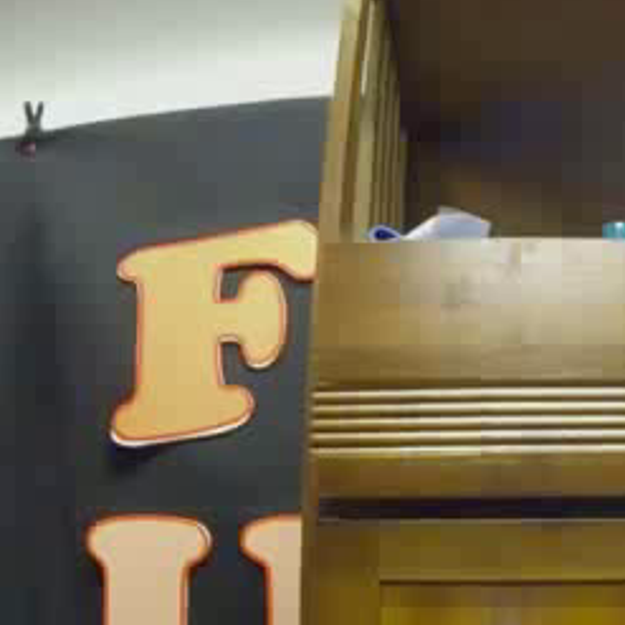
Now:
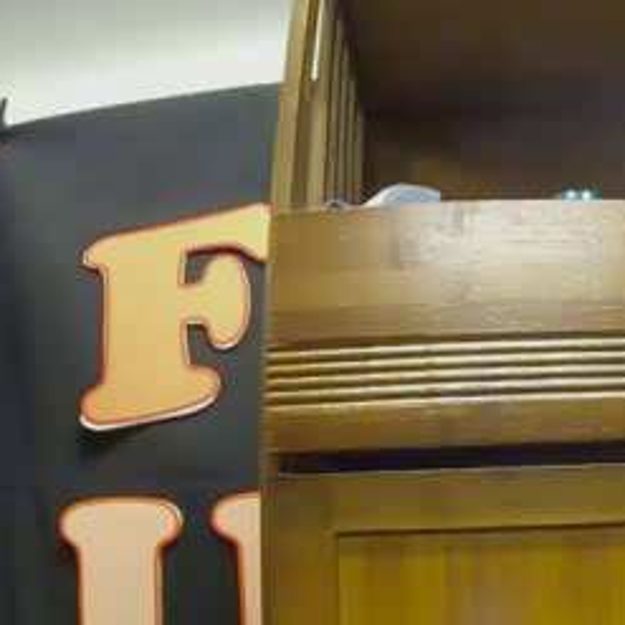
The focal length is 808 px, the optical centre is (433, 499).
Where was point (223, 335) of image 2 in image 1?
[259, 354]
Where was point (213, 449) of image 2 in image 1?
[246, 470]
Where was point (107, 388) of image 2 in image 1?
[139, 404]
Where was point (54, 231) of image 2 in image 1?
[89, 241]
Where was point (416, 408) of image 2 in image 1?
[467, 456]
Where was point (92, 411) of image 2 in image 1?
[123, 426]
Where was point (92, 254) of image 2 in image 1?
[127, 265]
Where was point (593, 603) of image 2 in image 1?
out of view
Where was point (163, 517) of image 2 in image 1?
[192, 537]
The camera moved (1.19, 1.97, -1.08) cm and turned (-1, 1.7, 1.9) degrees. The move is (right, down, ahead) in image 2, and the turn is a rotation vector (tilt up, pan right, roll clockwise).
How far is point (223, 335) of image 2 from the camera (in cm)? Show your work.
Match in image 1: (259, 354)
Lens distortion: too large to triangulate
Depth by eye ~ 96.2 cm
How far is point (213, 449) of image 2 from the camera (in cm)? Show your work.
Match in image 1: (246, 470)
Lens distortion: too large to triangulate
Depth by eye ~ 93.9 cm
